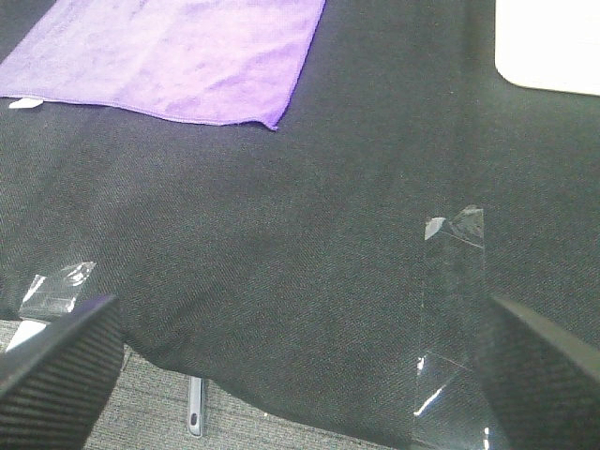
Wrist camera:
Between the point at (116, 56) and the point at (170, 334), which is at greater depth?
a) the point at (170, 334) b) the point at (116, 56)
b

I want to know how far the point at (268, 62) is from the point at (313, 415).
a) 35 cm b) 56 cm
a

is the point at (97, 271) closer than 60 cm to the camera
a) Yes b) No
a

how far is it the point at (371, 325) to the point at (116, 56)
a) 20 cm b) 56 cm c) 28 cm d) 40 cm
d

